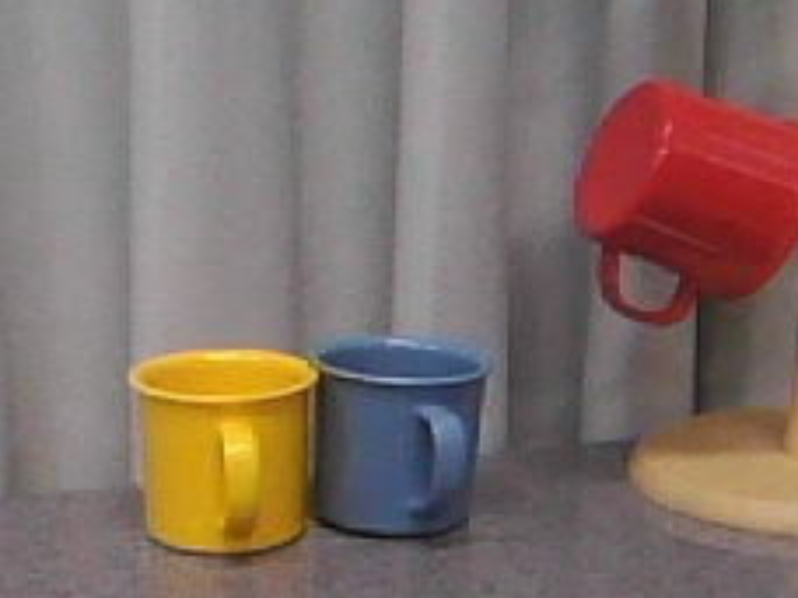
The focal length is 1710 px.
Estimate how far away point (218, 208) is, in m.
0.75
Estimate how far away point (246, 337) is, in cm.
77.6
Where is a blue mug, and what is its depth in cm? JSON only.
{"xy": [400, 400], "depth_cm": 68.5}
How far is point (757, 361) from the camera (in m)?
0.84
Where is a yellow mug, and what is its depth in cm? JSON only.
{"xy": [218, 410], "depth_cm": 66.5}
